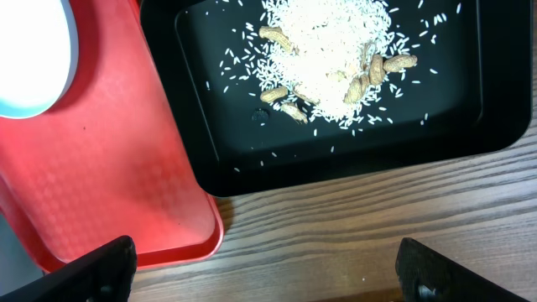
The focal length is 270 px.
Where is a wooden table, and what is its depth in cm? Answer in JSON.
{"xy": [378, 219], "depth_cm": 27.7}
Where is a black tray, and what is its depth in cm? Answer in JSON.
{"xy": [251, 168], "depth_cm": 28.5}
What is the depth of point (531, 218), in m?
0.250
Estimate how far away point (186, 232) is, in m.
0.326
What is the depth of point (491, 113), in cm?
22.4
